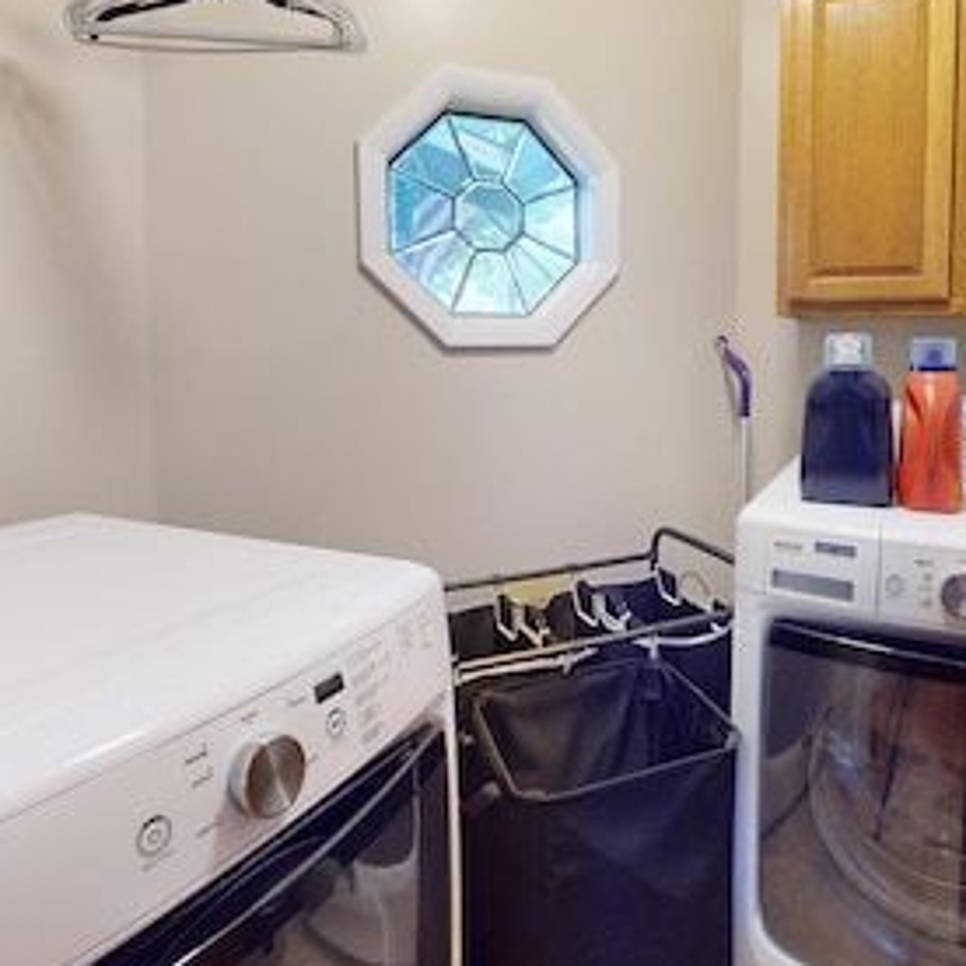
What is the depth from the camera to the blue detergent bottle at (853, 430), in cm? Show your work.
Edge pixels: (847, 332), (847, 506)
Actual size across the view ≈ 30.1 cm
Size in the image = 506 − 332 = 174 px
Focal length ≈ 850 px
Depth = focal length × actual size / size in the image = 850 × 30.1 / 174 = 147.0 cm
